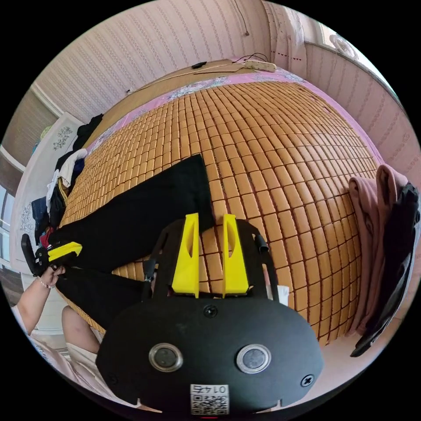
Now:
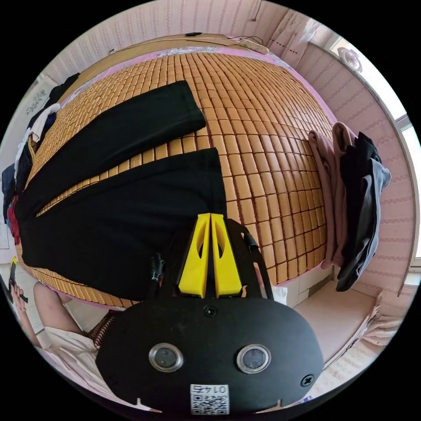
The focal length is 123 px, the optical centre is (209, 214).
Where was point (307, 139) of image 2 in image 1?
[347, 188]
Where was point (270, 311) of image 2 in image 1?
on the gripper
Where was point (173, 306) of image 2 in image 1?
on the gripper
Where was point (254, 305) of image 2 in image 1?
on the gripper
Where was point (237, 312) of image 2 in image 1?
on the gripper
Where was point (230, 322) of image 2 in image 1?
on the gripper
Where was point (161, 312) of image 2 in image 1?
on the gripper
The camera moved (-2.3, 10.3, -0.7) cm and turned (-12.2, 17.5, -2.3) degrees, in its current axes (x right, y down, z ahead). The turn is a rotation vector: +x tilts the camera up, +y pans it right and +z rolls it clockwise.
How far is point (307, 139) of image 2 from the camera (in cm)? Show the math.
Match in image 1: (347, 188)
Lens distortion: too large to triangulate
Depth ~ 20.2 cm
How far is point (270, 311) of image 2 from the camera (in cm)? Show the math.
Match in image 1: it moves with the camera, so can't triangulate
Depth ~ 4.1 cm
